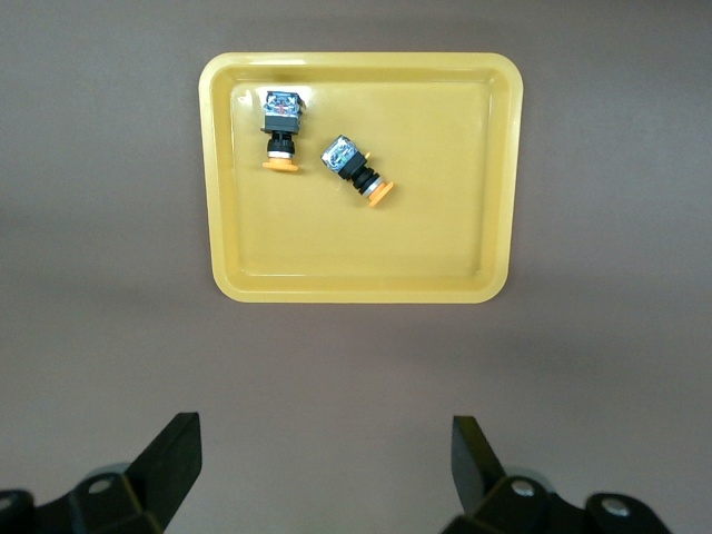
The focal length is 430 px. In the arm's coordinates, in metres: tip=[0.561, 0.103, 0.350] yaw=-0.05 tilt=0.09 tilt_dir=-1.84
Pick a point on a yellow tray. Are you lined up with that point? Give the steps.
Yellow tray: at (356, 245)
Spot straight below the gripper: (352, 257)
Offset right in the picture ≈ 0.004 m
Offset up in the picture ≈ 0.014 m
Picture right, in the arm's axes = (cos(yaw), sin(yaw)) = (cos(-0.05), sin(-0.05)) = (0.999, -0.050)
Picture up, in the arm's axes = (-sin(yaw), cos(yaw)) = (0.050, 0.999)
Move = offset right · picture right + offset up · picture up = 0.004 · (0.999, -0.050) + 0.014 · (0.050, 0.999) = (0.005, 0.014) m
New position = tip + move = (0.561, 0.103) + (0.005, 0.014) = (0.566, 0.117) m
Distance to move = √(0.005² + 0.014²) = 0.015 m
Lined up (within 0.02 m)? 0.015 < 0.02, so yes
